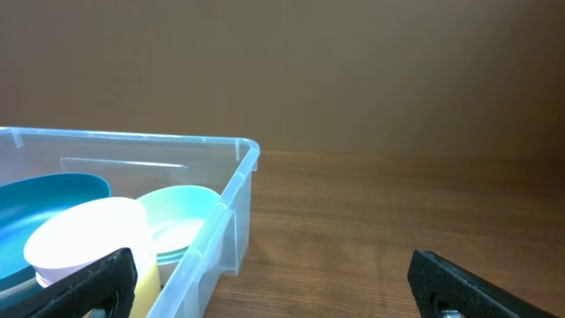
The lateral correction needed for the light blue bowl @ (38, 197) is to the left.
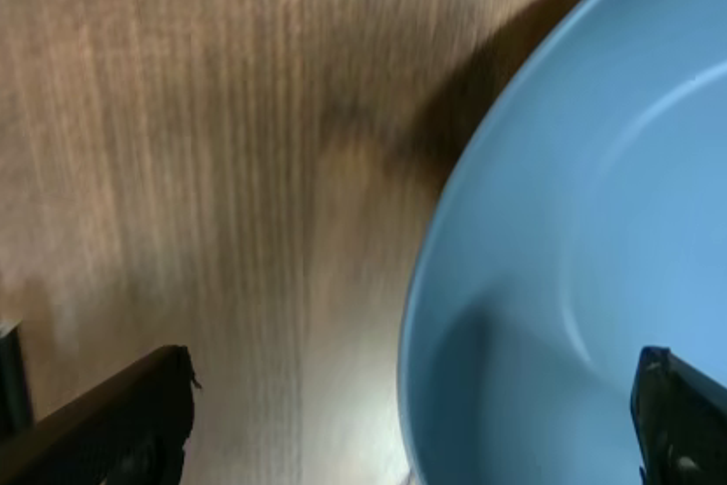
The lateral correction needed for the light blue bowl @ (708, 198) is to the right.
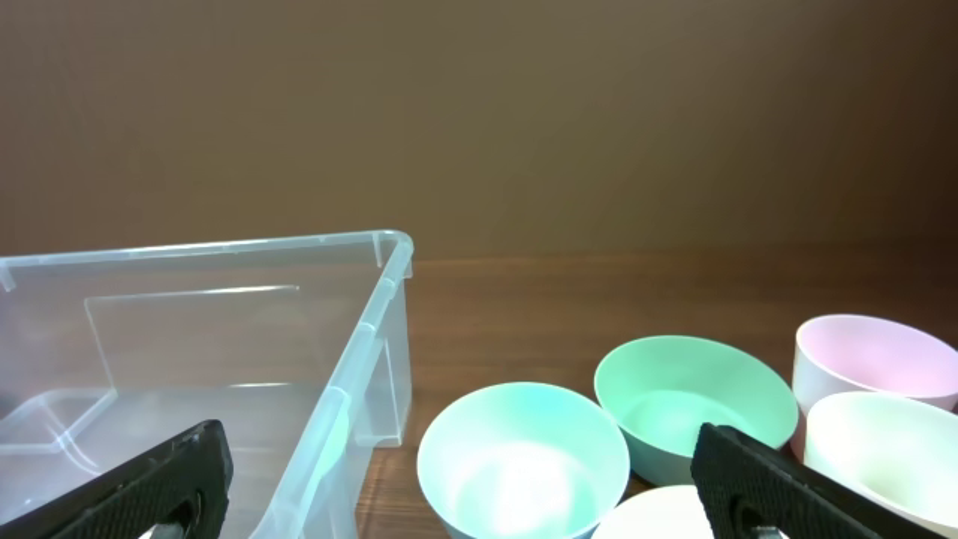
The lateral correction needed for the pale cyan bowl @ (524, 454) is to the right.
